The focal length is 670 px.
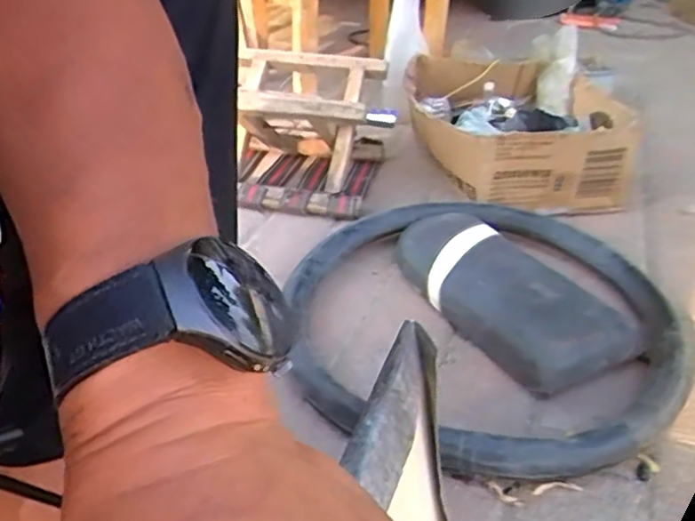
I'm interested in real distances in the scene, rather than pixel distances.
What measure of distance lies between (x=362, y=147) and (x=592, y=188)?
372 mm

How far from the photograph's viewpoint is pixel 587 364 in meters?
0.65

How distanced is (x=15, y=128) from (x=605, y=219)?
0.87 metres

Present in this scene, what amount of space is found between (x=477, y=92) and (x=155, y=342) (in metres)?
1.03

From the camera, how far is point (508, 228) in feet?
2.83

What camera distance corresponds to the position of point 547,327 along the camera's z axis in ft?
2.19

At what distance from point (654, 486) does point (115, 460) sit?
0.52m

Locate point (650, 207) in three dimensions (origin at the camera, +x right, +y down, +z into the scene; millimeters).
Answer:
(441, -77, 972)

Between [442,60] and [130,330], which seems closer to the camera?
[130,330]

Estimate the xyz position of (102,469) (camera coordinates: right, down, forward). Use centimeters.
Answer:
(-6.5, 5.5, 17.6)

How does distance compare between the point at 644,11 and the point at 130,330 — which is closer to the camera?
the point at 130,330

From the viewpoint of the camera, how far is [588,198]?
0.94m

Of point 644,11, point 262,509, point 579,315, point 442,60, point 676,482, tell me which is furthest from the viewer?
point 644,11

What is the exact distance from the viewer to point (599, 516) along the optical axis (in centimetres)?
53.4

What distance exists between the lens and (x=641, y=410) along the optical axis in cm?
59.5

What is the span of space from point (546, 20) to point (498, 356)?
91.8 centimetres

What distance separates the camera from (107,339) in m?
0.19

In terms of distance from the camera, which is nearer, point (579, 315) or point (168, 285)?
point (168, 285)

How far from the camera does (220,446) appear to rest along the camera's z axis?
187 mm

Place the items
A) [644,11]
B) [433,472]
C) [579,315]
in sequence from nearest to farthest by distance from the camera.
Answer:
[433,472] < [579,315] < [644,11]

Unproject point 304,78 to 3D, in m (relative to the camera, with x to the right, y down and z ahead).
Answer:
(-0.076, -0.319, 1.170)

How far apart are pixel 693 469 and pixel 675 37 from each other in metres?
1.64

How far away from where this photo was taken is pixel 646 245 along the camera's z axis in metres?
0.88
